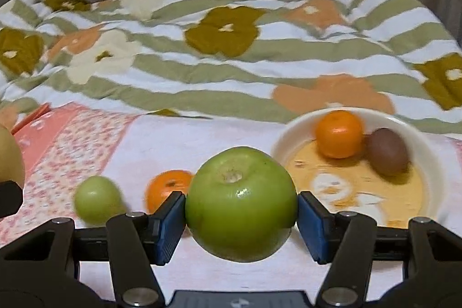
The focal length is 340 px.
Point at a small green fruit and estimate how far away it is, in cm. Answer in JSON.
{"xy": [97, 194], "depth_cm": 31.4}
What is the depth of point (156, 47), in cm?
101.7
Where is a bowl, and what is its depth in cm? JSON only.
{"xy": [431, 157], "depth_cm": 34.1}
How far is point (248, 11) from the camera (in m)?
1.064
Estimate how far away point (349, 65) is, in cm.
84.4
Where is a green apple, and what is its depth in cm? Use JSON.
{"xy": [240, 202], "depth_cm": 12.2}
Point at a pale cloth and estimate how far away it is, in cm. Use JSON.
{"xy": [196, 145], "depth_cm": 42.7}
